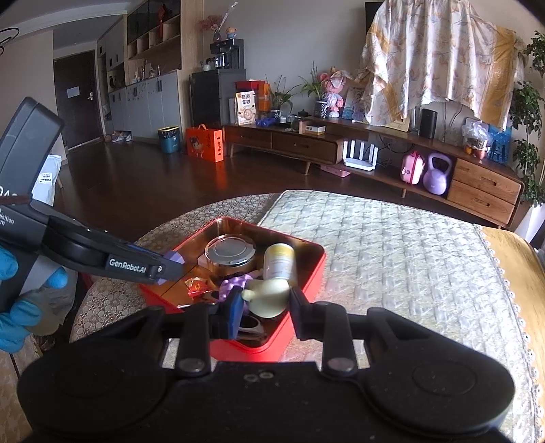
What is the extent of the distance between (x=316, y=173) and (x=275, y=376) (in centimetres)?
207.4

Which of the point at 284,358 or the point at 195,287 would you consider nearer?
the point at 284,358

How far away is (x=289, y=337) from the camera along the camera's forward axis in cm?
27.0

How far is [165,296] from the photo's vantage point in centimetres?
32.9

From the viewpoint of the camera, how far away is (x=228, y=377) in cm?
5.2

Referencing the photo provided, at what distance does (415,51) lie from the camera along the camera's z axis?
1163mm

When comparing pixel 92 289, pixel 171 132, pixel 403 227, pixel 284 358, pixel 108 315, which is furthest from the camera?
pixel 171 132

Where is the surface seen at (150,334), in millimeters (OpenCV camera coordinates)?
(-37, 32, 69)

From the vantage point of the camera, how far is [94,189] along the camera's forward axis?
201.6 cm

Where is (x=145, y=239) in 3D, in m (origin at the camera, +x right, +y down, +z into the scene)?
(-0.241, 0.013, 0.464)

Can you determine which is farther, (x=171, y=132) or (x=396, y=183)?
(x=171, y=132)

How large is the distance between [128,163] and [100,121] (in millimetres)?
2645

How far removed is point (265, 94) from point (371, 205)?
6.535ft

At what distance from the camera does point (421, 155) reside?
55.56 inches

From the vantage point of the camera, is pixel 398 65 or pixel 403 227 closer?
pixel 403 227

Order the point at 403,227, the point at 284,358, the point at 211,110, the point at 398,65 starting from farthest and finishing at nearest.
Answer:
the point at 211,110 → the point at 398,65 → the point at 403,227 → the point at 284,358

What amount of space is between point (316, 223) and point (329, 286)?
0.169 m

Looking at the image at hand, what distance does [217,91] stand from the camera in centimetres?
208.1

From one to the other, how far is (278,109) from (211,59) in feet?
3.069

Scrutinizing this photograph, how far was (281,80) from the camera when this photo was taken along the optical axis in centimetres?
199.3

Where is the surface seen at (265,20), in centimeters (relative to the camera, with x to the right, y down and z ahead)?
(-1.2, -195.7, 173.9)

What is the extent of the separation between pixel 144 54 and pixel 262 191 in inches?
119.04

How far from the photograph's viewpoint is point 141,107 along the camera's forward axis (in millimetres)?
2993
